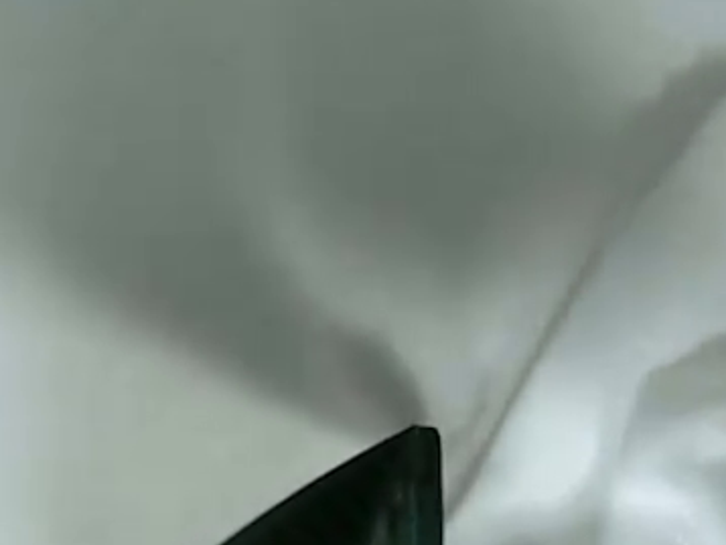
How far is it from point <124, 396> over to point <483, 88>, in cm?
6.4 centimetres

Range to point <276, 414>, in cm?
12.0 centimetres

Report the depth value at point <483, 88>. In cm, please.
9.2 centimetres

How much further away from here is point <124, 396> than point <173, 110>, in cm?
2.3 centimetres

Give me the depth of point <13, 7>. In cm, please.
10.1 centimetres

